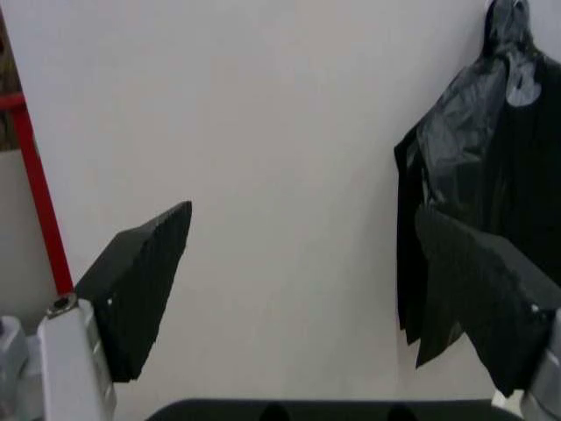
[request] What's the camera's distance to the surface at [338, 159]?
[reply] 0.482 meters
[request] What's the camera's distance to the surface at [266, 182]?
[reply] 0.491 meters
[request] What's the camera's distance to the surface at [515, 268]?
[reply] 0.078 meters
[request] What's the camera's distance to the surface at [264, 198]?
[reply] 0.498 meters
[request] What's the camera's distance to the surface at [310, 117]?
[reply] 0.466 meters
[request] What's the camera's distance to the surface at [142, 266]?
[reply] 0.088 meters
